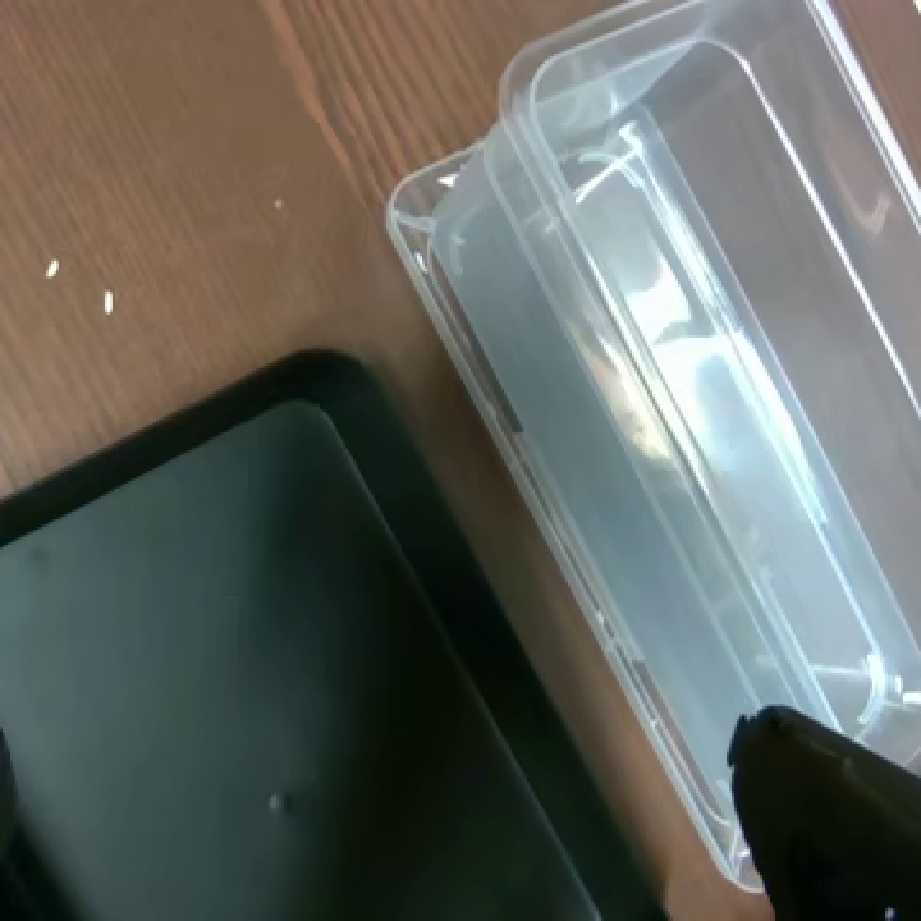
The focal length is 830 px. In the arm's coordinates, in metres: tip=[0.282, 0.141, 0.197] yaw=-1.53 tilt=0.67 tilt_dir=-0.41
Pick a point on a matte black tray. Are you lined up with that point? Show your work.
Matte black tray: pixel (211, 615)
Going straight down, the gripper lands at: (167, 633)
Offset right in the picture ≈ 0.015 m
Offset up in the picture ≈ 0.006 m
Picture right, in the arm's axes = (cos(yaw), sin(yaw)) = (cos(-1.53), sin(-1.53)) = (0.041, -0.999)
Picture up, in the arm's axes = (-sin(yaw), cos(yaw)) = (0.999, 0.041)
Move = offset right × picture right + offset up × picture up = 0.015 × (0.041, -0.999) + 0.006 × (0.999, 0.041) = (0.007, -0.015) m
New position = tip + move = (0.282, 0.141) + (0.007, -0.015) = (0.289, 0.126) m
Length of the move = √(0.007² + (-0.015)²) = 0.017 m
Lined up (within 0.02 m)? 0.017 < 0.02, so yes
